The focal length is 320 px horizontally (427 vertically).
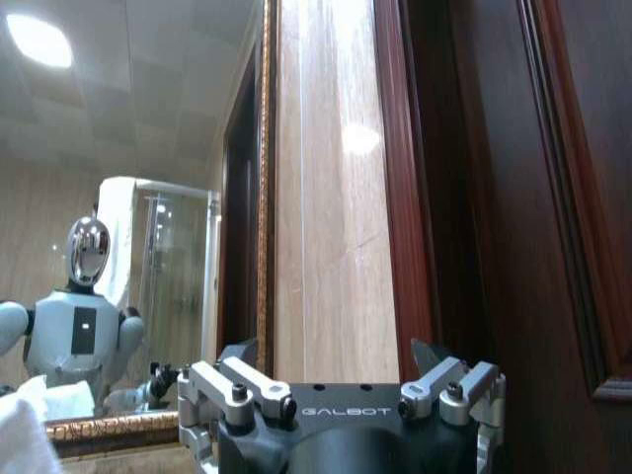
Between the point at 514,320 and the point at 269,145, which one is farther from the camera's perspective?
the point at 269,145

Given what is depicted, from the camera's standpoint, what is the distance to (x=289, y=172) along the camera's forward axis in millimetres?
940

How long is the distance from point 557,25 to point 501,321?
307mm

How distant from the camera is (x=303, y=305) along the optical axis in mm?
827

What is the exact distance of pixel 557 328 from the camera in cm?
38.7

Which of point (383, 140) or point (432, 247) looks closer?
point (432, 247)

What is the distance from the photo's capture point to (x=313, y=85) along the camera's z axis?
935 mm

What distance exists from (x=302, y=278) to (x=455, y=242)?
1.486 feet

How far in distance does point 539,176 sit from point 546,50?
5.14 inches

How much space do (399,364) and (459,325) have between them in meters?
0.09

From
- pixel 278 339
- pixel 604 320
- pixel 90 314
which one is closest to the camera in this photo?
pixel 604 320

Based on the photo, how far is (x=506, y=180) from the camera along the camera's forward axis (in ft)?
1.53

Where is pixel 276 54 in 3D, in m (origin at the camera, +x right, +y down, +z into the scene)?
(-0.128, -0.414, 0.969)

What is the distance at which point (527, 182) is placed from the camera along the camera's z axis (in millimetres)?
438

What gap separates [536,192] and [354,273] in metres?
0.32

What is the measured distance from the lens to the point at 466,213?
0.50m

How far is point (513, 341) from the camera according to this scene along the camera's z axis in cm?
43.0

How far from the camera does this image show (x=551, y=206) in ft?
1.34

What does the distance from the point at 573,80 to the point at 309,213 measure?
58.0 centimetres

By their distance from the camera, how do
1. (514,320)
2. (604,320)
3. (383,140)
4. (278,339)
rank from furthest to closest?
(278,339) → (383,140) → (514,320) → (604,320)

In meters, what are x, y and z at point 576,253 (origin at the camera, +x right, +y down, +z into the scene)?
(0.304, 0.014, 0.380)

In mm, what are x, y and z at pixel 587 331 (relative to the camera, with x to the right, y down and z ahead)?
(303, 79, 362)

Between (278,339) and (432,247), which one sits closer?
(432,247)
